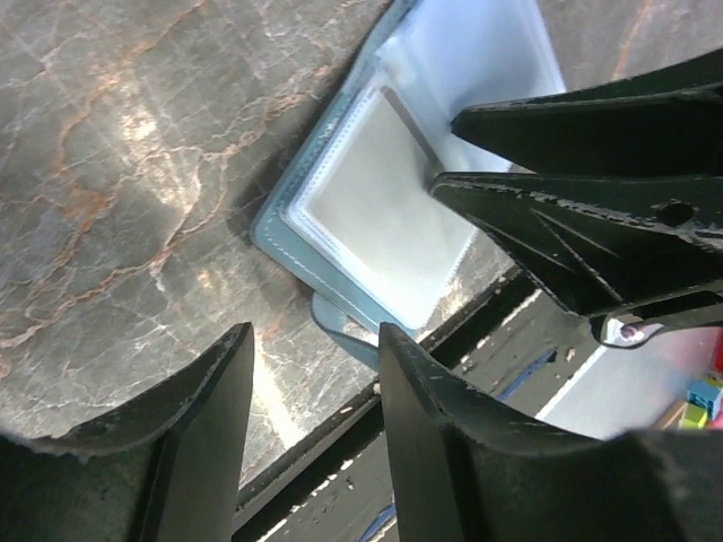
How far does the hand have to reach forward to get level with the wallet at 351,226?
4.2cm in the pointing direction.

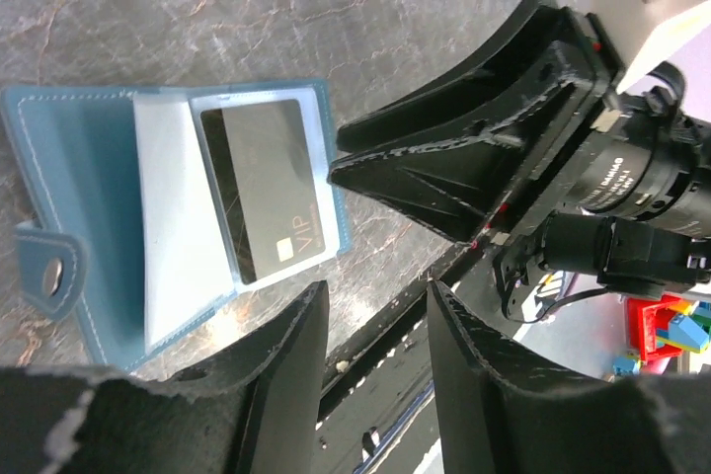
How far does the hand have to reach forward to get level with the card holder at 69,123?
5.3cm in the pointing direction.

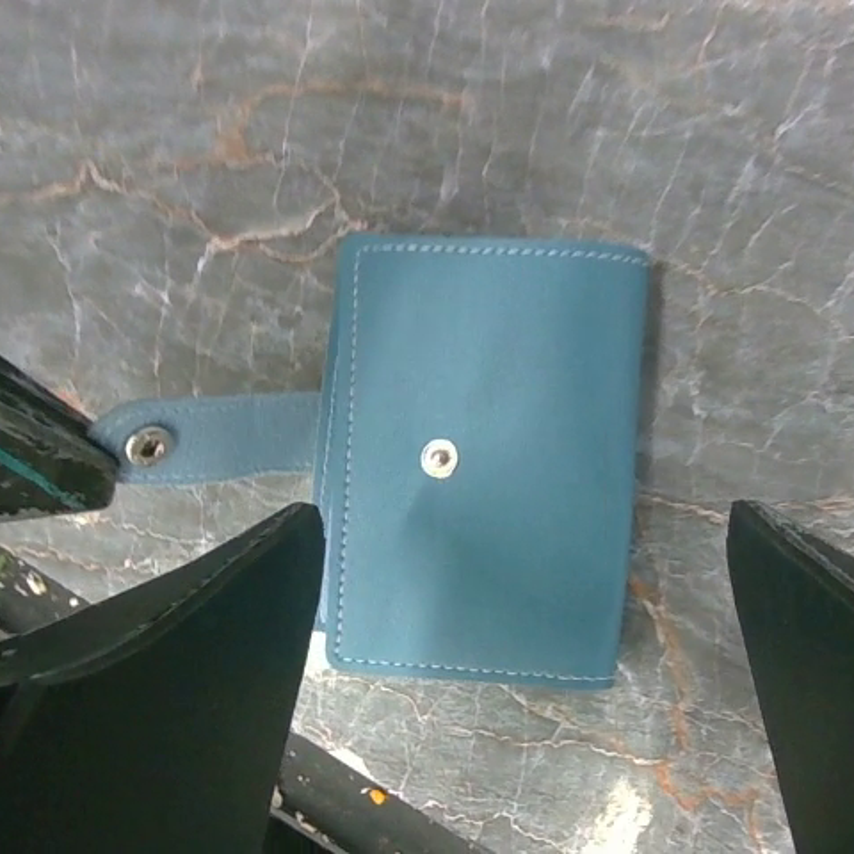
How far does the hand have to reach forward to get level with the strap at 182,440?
2.3cm in the pointing direction.

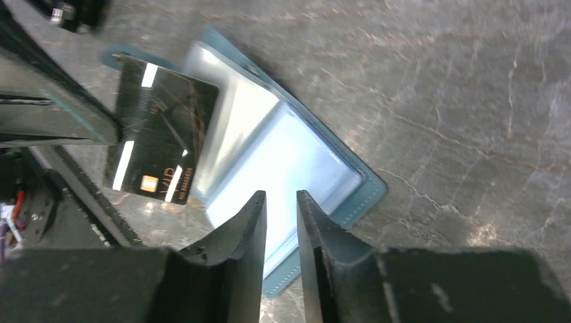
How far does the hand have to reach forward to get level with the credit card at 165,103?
5.2cm in the pointing direction.

